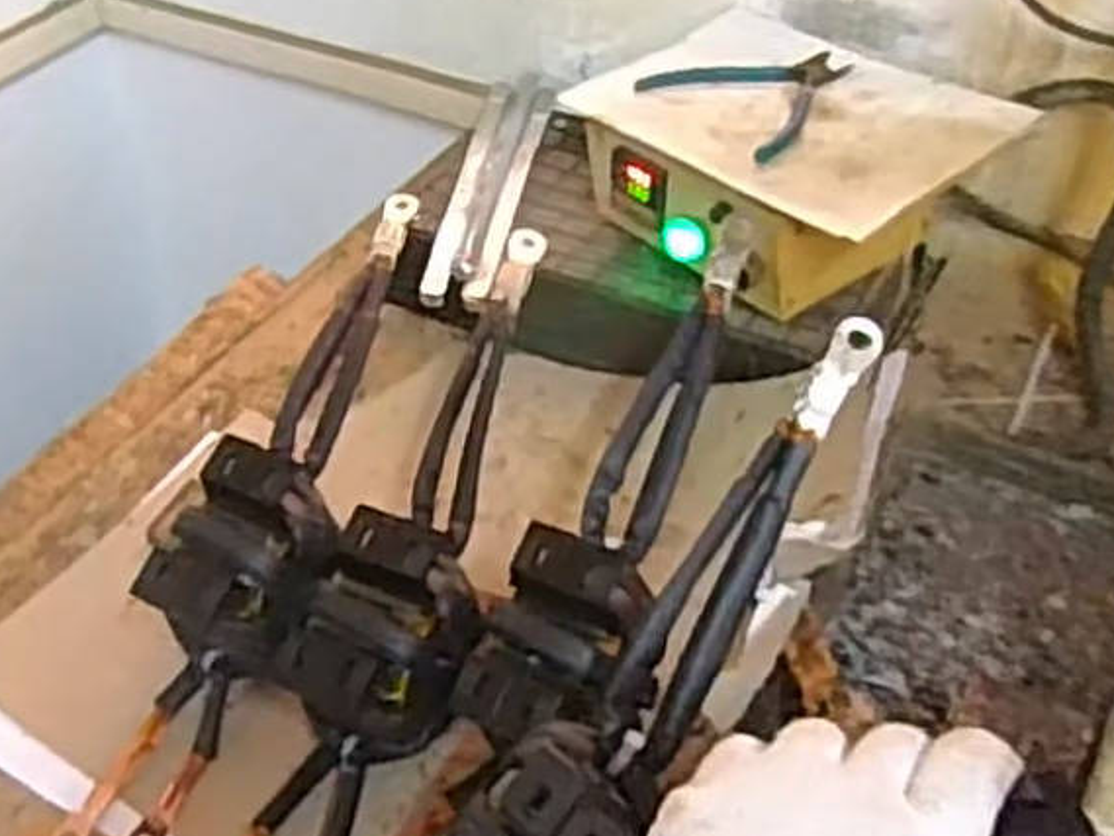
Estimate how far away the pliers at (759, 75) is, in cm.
93.7
